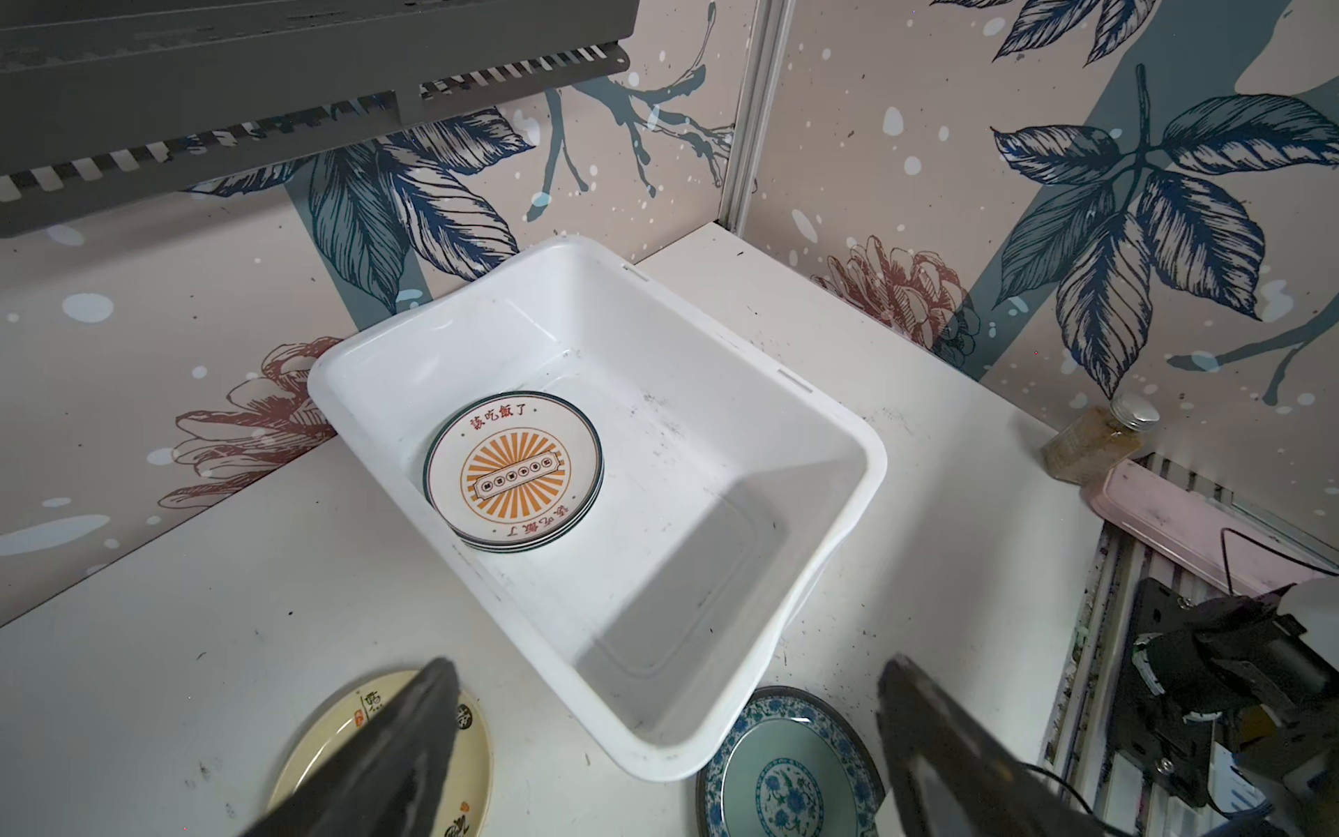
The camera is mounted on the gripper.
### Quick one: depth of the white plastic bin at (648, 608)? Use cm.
Roughly 45.0 centimetres.

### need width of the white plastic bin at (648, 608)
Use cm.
Roughly 41.9 centimetres.

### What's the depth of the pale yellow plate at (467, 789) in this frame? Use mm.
Roughly 356 millimetres.

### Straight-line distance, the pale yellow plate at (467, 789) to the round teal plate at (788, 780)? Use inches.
Roughly 9.9 inches.

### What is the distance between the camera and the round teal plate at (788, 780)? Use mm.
Roughly 382 millimetres.

